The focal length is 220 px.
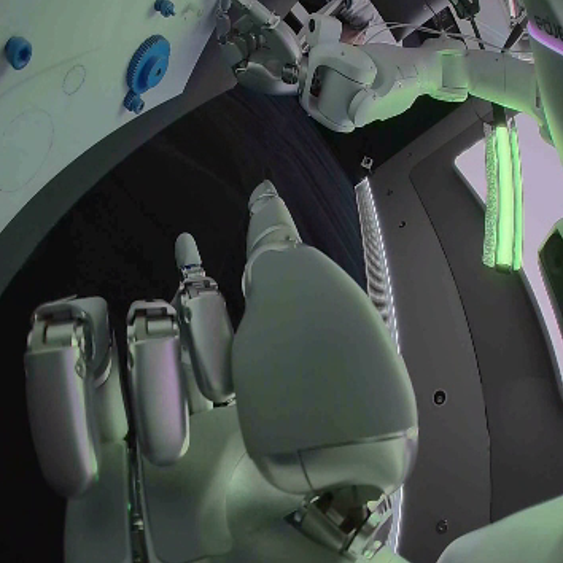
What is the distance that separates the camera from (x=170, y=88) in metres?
0.262

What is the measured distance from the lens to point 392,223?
8.195 ft

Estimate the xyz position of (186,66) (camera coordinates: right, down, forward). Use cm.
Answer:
(-14.0, -27.9, 25.4)

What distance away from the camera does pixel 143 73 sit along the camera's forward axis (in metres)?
0.154

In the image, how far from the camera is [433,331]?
5.066ft

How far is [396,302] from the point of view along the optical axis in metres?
1.956

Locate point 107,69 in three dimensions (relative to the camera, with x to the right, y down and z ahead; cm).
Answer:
(-14.9, -15.7, 11.4)

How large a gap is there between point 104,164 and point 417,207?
283.8 centimetres

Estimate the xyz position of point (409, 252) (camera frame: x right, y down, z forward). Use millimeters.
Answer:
(1376, -244, 2106)

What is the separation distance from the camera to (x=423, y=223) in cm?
209.8

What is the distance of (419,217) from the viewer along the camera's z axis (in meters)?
2.194

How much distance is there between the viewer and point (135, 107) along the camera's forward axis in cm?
18.0

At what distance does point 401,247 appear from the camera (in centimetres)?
221.8
